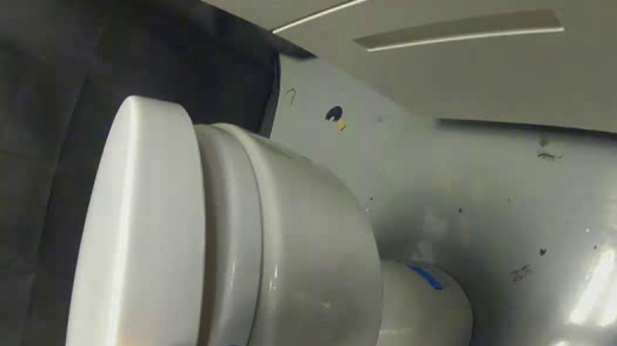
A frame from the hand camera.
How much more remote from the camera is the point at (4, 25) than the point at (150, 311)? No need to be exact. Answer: 573 mm
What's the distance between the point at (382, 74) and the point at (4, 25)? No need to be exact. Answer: 951 mm
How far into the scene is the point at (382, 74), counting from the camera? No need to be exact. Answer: 394 mm
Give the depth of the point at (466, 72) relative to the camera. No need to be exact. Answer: 313 mm
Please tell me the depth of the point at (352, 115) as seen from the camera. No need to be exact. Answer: 651 mm
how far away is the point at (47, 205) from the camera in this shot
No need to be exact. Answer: 802 mm
